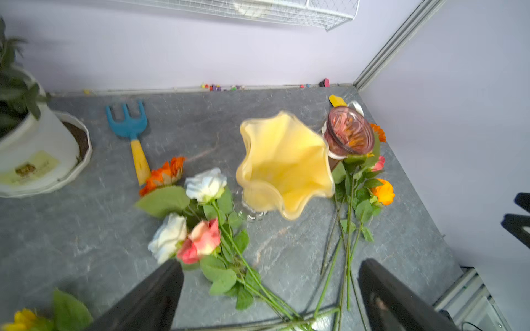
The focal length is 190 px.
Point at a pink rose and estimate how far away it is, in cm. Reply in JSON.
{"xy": [203, 240], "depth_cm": 32.8}
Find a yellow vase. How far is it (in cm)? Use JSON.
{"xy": [284, 173], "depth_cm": 33.7}
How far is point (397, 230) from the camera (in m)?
0.55
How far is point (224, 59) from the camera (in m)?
0.51
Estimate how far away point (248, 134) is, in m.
0.25
